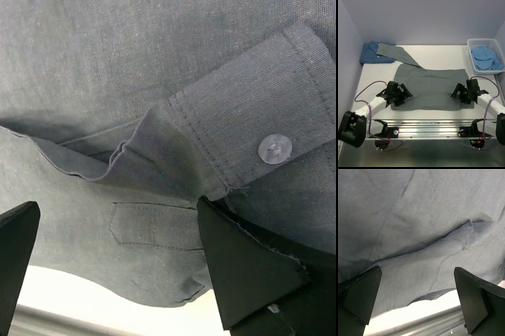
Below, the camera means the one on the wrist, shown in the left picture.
Question: How far is the buttoned cuff located at <273, 148> laterally from where the fingertips are in inches?
Answer: Right 2.4 in

